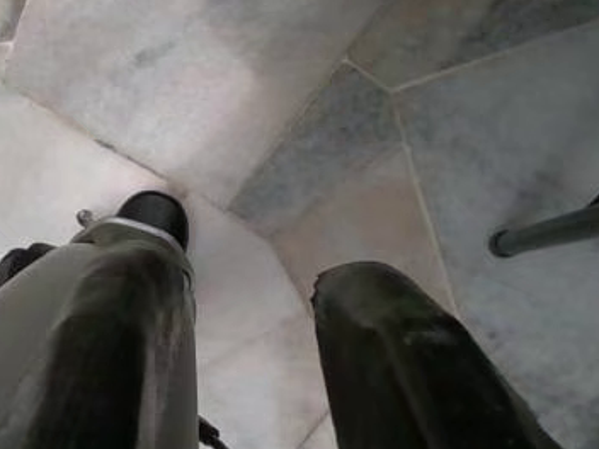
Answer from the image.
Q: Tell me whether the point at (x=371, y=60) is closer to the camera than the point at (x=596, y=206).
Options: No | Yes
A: No
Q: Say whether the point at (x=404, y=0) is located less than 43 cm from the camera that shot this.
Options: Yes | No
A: No
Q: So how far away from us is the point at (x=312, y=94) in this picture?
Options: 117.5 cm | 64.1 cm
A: 64.1 cm
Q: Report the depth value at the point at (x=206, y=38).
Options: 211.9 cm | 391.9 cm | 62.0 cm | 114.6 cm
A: 62.0 cm
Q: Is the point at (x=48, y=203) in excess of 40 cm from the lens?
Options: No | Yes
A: Yes
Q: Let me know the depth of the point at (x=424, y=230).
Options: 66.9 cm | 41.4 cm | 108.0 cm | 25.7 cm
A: 66.9 cm
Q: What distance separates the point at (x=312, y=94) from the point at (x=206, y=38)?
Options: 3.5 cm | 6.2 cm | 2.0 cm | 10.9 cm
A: 10.9 cm
